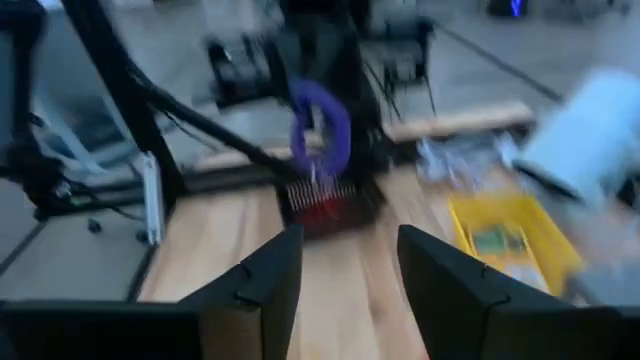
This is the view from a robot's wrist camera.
Relative to the spot at (554, 77), how far back does the spot at (476, 51) sit (metres)? 0.723
Compute the depth of the spot at (423, 36) in camera coordinates. Use metres. 0.279
does the spot at (557, 19) sit closer to the lens than the spot at (239, 231) does
Answer yes or no. no
Depth of the spot at (207, 275) from the viewer (metres)? 0.475
